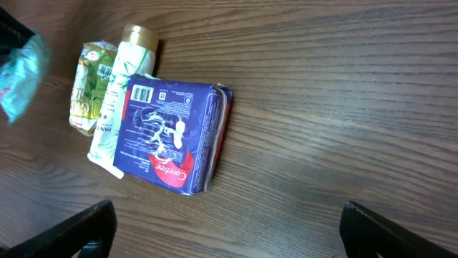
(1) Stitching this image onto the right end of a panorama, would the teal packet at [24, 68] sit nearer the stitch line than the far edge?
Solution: yes
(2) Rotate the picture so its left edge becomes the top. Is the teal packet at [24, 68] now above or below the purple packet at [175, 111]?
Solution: above
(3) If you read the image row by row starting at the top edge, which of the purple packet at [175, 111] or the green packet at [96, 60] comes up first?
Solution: the green packet
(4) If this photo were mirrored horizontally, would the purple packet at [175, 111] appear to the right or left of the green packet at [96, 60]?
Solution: left
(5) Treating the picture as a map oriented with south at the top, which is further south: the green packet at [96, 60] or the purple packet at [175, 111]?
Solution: the green packet
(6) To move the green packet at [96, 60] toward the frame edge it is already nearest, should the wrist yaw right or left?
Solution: right
